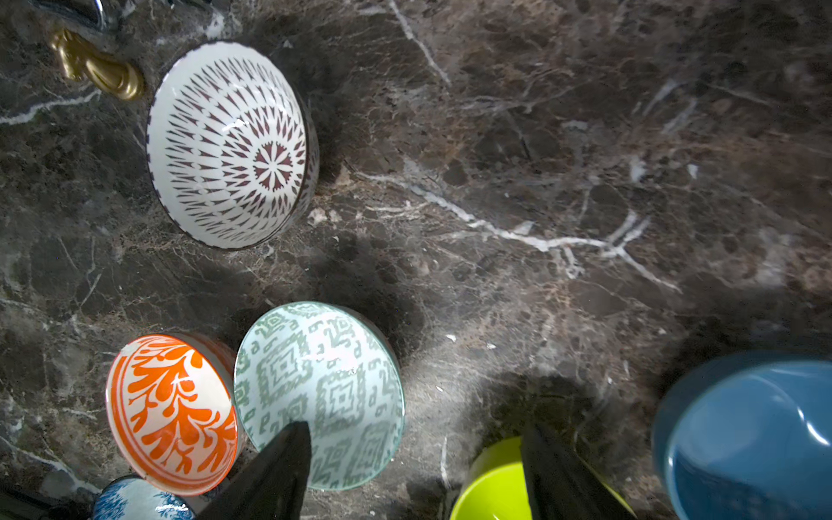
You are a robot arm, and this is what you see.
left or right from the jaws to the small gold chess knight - left
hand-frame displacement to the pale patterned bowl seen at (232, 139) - 0.13 m to the left, then 0.07 m up, then 0.17 m forward
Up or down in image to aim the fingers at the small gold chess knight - up
